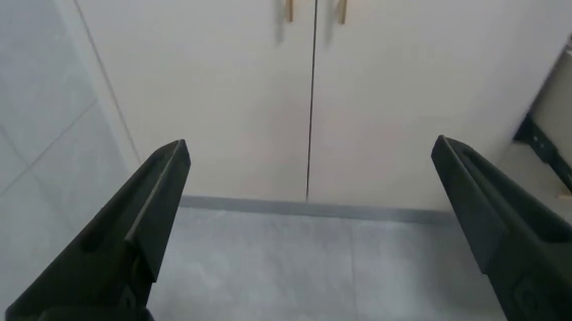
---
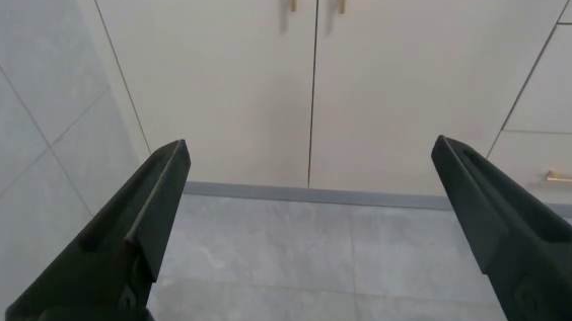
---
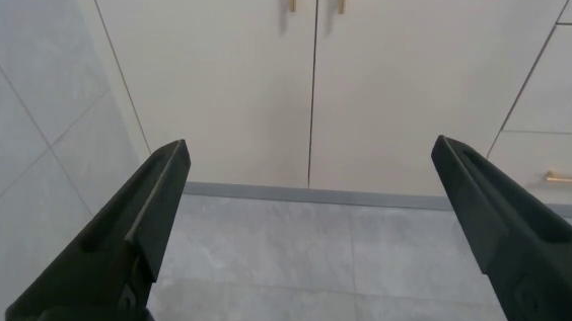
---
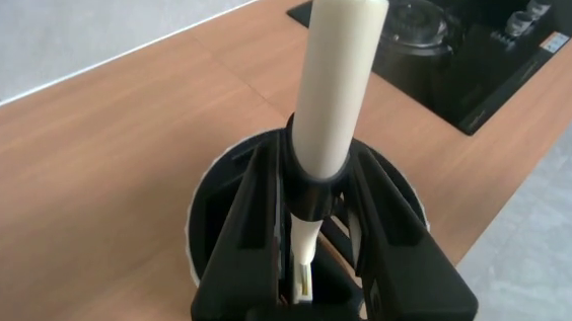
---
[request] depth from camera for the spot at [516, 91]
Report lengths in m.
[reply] 0.570
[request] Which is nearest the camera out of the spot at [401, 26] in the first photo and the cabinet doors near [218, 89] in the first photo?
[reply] spot at [401, 26] in the first photo
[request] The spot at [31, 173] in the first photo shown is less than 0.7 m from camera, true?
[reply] Yes
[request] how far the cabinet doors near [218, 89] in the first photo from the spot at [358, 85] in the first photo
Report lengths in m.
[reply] 0.267
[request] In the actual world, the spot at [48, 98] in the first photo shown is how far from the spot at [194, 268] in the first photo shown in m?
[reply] 0.512
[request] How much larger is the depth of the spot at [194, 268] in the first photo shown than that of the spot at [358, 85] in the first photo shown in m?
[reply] 0.236
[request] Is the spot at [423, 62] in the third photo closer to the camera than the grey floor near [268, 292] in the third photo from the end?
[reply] Yes
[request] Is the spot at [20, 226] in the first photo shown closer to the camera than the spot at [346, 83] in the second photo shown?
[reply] Yes
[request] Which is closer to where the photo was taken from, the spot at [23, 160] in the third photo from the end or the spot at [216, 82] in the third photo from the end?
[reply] spot at [23, 160] in the third photo from the end
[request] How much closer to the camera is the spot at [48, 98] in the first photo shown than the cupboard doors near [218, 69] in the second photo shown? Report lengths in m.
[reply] 0.125
